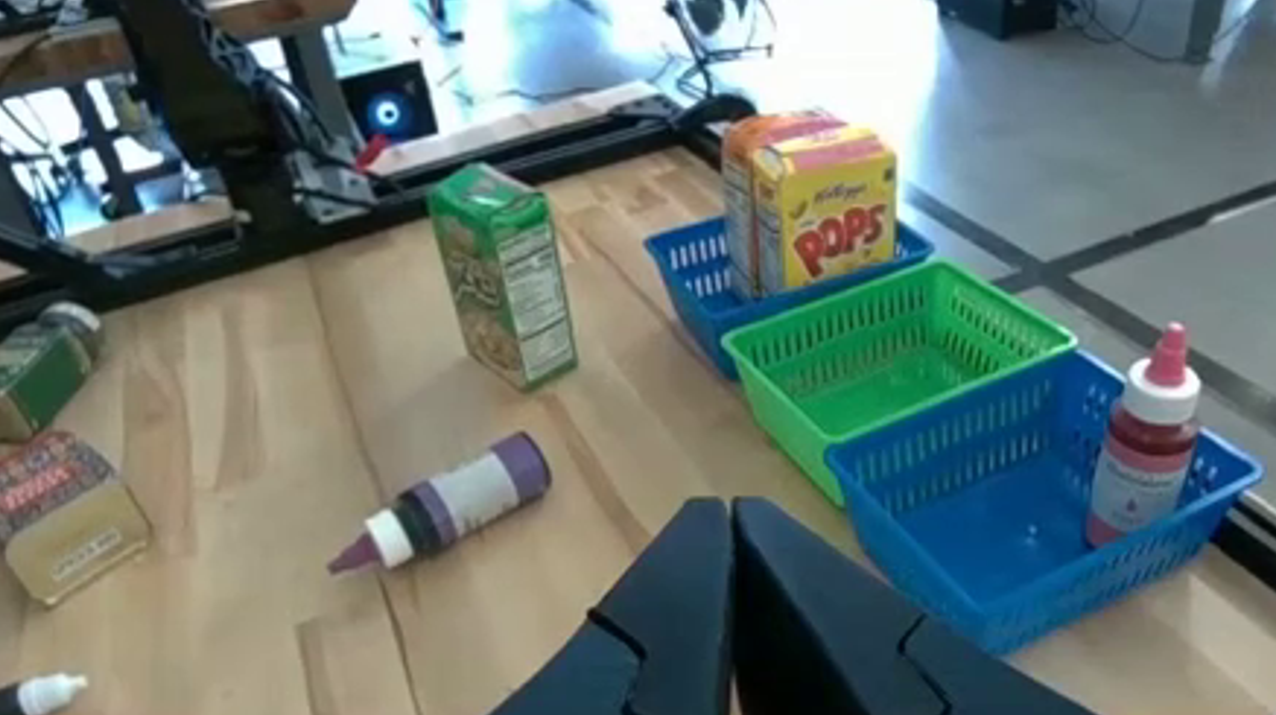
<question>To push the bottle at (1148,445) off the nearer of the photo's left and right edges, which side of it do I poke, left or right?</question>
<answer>Left.</answer>
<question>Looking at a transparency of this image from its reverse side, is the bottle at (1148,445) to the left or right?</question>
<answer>Left.</answer>
